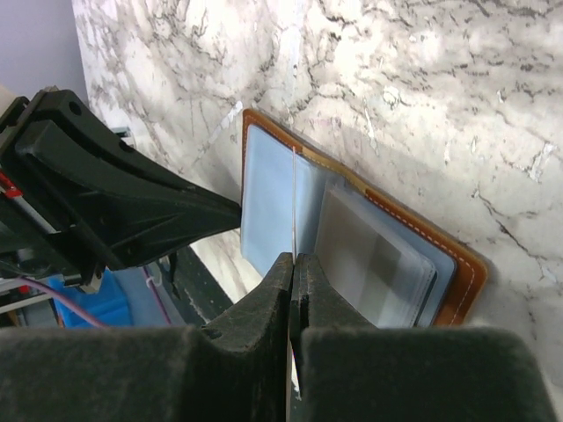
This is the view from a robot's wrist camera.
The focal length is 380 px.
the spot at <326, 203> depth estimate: 0.173 metres
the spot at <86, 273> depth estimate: 0.234 metres
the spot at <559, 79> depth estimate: 0.095 metres
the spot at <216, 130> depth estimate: 0.273 metres
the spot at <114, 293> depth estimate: 0.798 metres
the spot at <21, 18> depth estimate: 0.557 metres
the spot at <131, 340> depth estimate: 0.034 metres
